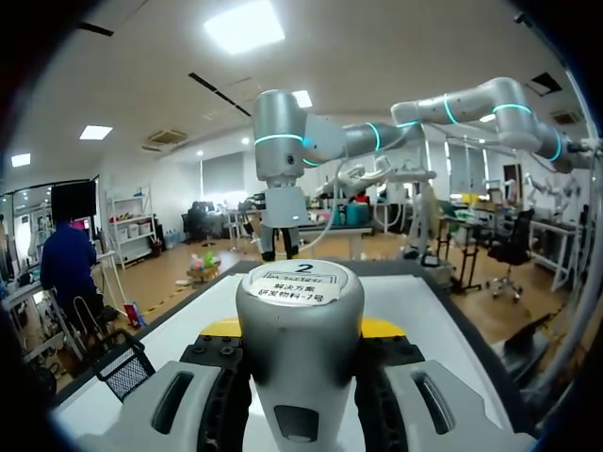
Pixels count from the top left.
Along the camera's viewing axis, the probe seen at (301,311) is 6cm out.
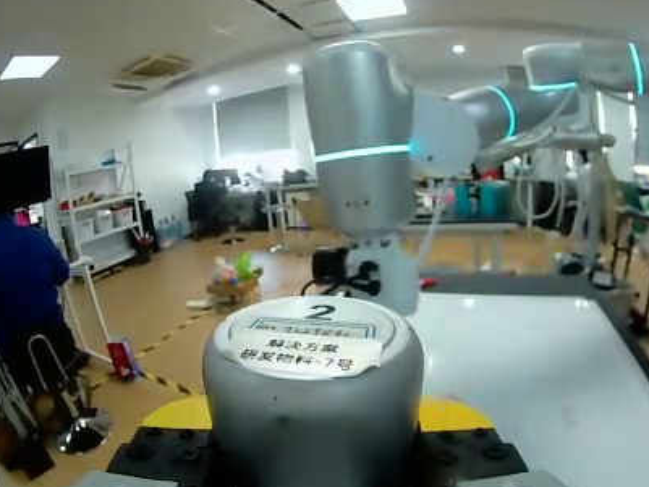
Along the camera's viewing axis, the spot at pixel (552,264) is 210cm out.
